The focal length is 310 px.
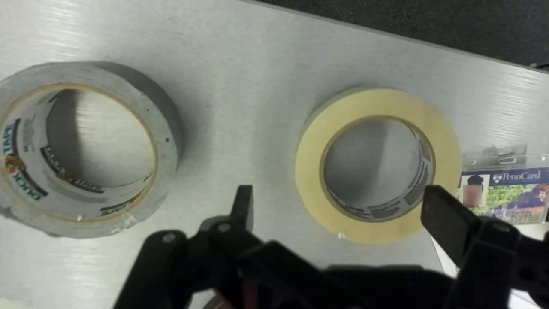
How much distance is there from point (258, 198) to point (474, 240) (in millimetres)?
172

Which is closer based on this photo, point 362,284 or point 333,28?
point 362,284

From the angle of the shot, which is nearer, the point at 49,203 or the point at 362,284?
the point at 362,284

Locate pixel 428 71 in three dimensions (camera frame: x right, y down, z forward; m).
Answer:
(0.120, -0.066, 0.248)

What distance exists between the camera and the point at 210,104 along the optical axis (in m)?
0.226

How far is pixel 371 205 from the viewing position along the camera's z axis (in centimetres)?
27.5

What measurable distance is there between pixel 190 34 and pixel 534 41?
128.6cm

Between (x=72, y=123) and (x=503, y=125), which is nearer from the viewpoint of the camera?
(x=72, y=123)

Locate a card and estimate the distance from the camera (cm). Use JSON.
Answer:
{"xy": [506, 189], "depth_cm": 28.8}

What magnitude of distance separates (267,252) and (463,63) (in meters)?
0.241

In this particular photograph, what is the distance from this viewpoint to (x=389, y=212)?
252mm

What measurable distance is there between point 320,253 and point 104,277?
17.8cm

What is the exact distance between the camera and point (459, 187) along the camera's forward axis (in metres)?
0.283

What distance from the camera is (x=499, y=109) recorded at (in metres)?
0.271

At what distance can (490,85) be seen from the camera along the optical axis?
262mm

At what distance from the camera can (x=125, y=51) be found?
0.674ft

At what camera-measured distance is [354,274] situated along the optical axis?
0.093 m

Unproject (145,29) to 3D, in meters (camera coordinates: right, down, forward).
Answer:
(-0.084, -0.081, 0.204)
